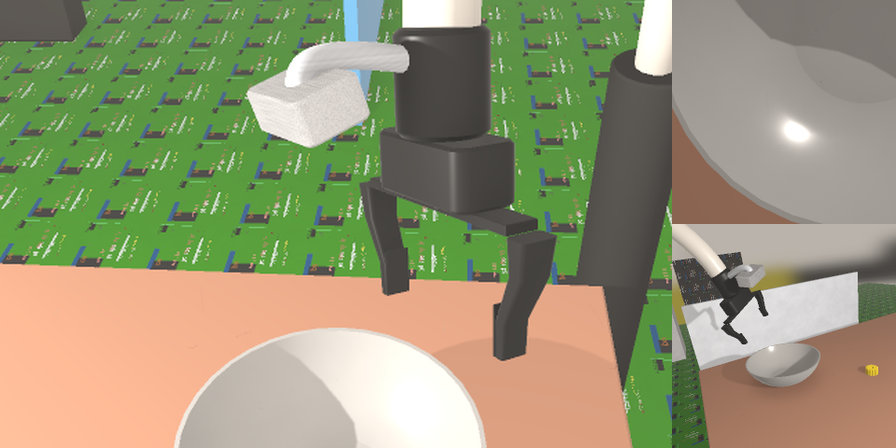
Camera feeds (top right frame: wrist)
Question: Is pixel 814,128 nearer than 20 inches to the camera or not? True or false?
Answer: true

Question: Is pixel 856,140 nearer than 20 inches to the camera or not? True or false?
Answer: true

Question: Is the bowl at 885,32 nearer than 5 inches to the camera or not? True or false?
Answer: false

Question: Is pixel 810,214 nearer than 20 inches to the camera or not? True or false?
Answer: true

